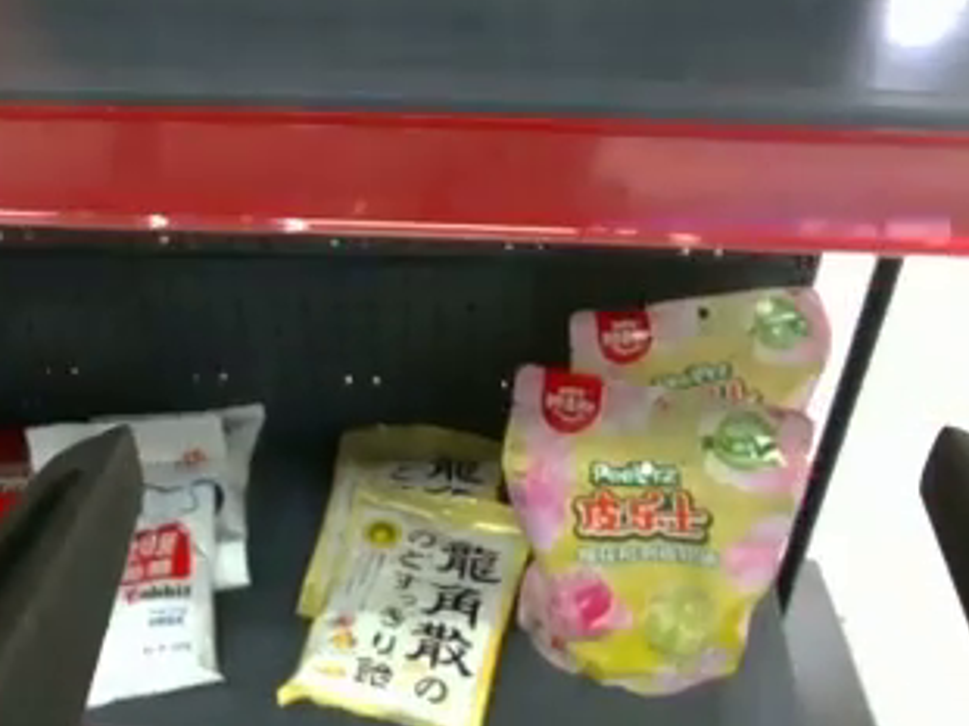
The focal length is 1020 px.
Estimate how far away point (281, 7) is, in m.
0.404
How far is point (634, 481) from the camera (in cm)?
59.8
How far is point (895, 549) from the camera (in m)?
1.429
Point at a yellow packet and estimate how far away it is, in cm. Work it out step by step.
Position in the image: (400, 659)
Opposite edges: (332, 587), (504, 633)
Span in the image = sqrt((504 - 332)^2 + (633 - 587)^2) = 178 px
True span: about 12.1 cm
Depth = focal length * true span / span in the image = 1020 * 12.1 / 178 = 69.3 cm
